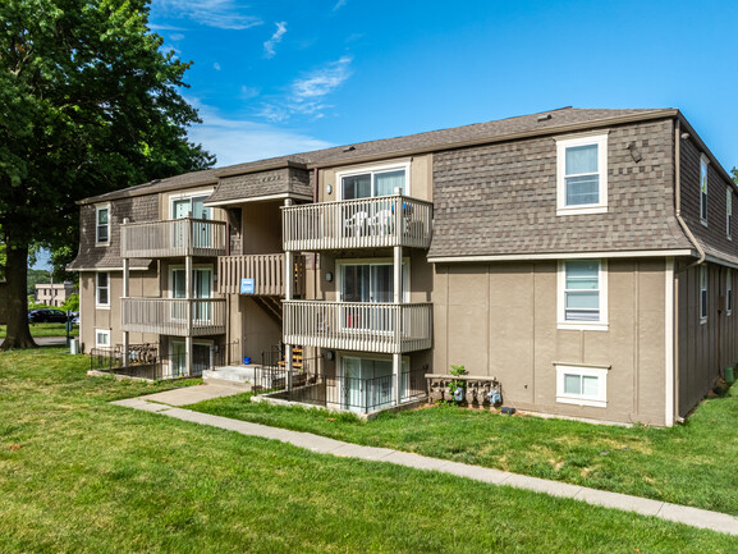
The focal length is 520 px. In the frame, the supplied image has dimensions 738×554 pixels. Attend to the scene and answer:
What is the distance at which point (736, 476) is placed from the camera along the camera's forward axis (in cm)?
715

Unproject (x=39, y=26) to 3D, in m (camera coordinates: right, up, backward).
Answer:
(-12.99, 9.89, -21.01)

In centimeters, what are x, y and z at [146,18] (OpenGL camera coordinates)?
(-1063, 1236, -2532)

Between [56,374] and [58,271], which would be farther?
[58,271]

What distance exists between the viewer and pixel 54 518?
6.20 metres

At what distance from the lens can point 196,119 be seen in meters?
29.7

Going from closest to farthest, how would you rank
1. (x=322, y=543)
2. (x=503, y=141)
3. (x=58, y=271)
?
1. (x=322, y=543)
2. (x=503, y=141)
3. (x=58, y=271)

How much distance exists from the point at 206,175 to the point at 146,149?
541 inches

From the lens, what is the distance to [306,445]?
29.8 feet

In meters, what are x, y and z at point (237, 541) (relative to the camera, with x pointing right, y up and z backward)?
(-1.38, -2.78, -5.53)

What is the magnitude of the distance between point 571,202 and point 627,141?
1627mm

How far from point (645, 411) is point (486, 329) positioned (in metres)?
3.66

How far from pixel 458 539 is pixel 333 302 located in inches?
332

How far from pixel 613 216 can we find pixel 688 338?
129 inches

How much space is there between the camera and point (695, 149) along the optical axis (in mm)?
11846

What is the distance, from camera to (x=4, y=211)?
77.7 ft

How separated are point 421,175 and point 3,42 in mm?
19217

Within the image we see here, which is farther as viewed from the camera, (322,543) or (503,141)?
(503,141)

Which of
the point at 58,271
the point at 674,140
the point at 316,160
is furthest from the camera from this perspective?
the point at 58,271

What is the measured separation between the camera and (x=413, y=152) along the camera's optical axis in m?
13.4

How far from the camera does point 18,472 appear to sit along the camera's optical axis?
25.3ft

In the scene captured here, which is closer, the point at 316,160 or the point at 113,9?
the point at 316,160

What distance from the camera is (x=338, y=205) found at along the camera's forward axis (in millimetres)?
13417
